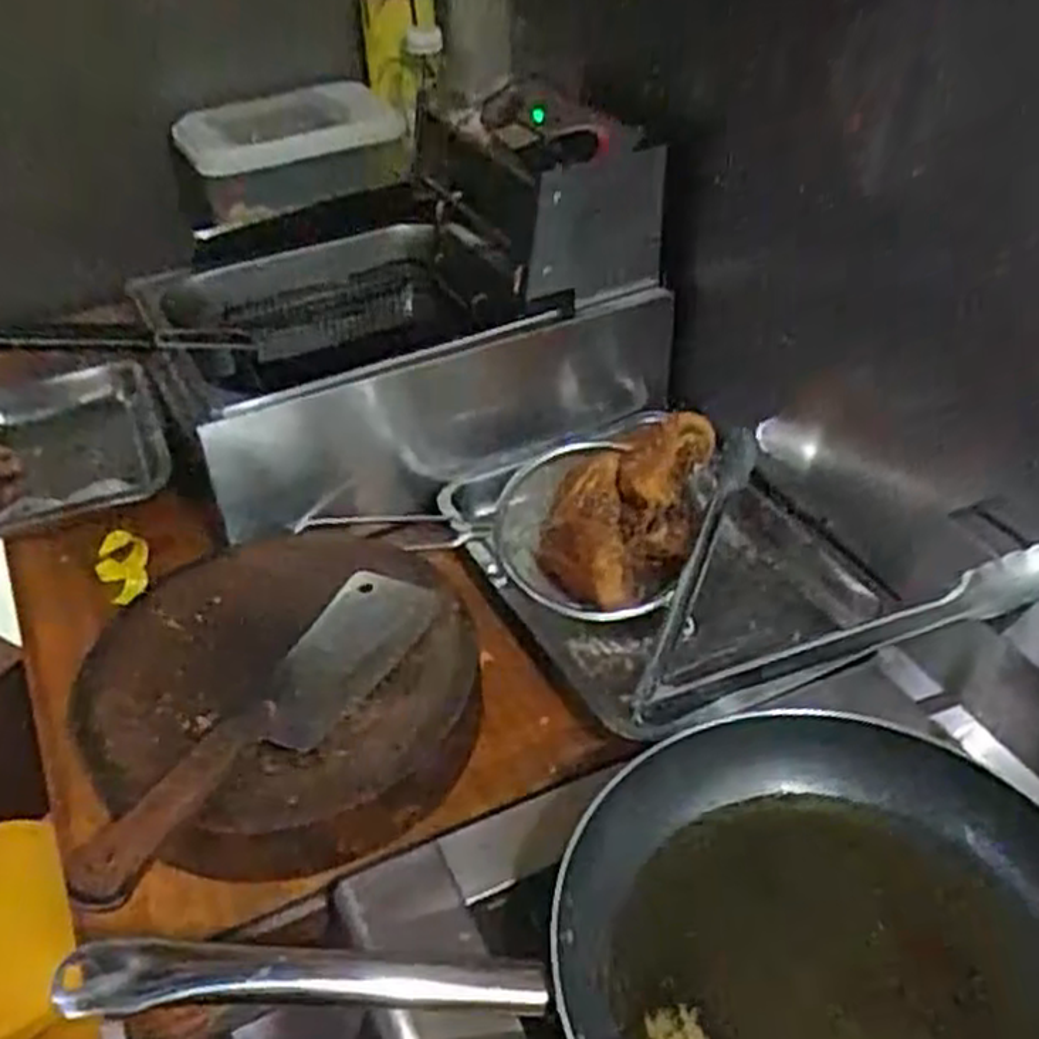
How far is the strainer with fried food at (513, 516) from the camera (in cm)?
89.6
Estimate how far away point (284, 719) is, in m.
0.671
